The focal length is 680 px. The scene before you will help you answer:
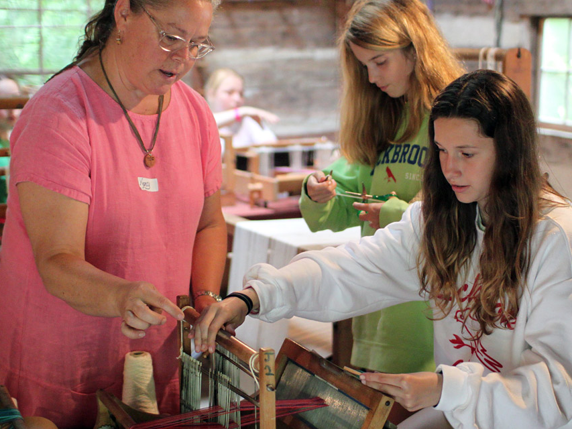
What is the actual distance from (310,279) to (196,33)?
1.84 feet

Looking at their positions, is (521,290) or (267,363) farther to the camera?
(521,290)

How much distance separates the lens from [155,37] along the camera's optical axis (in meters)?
1.33

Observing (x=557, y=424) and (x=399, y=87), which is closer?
(x=557, y=424)

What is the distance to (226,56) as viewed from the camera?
232 inches

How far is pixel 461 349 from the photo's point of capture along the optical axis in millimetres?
1438

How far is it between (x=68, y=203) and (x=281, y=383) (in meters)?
0.54

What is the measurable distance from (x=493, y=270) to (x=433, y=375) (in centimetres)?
30

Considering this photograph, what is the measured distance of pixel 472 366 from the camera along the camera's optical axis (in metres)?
1.17

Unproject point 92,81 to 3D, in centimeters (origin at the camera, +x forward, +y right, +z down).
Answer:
(142, -40, -27)

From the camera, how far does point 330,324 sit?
3.15m

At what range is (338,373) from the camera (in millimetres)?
1164

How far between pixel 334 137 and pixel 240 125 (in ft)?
3.28

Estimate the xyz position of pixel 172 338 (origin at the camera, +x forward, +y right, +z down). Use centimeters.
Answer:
(156, -26, 28)

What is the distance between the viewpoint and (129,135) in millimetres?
1429

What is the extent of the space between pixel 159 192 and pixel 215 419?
0.48 metres

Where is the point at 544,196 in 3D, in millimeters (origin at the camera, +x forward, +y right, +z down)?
(1369, 525, -36)

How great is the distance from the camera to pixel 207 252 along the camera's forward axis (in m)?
1.61

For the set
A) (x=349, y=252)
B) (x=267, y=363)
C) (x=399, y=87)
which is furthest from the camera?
(x=399, y=87)

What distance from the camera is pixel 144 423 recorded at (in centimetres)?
124

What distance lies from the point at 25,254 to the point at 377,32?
1.03 meters

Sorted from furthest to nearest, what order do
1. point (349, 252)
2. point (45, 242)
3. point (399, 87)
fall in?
point (399, 87)
point (349, 252)
point (45, 242)
